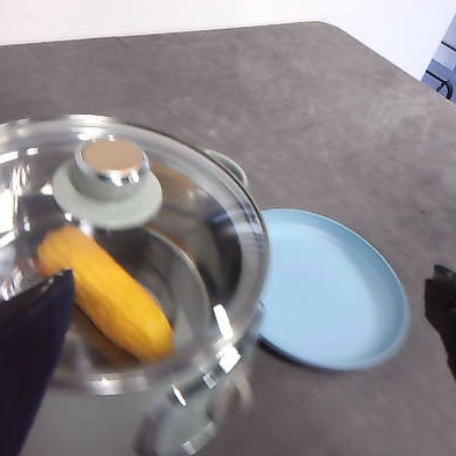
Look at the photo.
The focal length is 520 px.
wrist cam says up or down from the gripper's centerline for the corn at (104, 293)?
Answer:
Down.
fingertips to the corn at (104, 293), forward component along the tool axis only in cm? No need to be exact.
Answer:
~22 cm.
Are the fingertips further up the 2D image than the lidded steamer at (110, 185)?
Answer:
No.
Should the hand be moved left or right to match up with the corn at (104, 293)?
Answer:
Left.
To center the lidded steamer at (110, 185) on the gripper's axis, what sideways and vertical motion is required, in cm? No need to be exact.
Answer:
9 cm left, 5 cm down.
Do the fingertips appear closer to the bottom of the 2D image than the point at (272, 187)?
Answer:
Yes.
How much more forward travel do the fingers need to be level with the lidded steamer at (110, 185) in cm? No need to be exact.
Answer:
~19 cm.
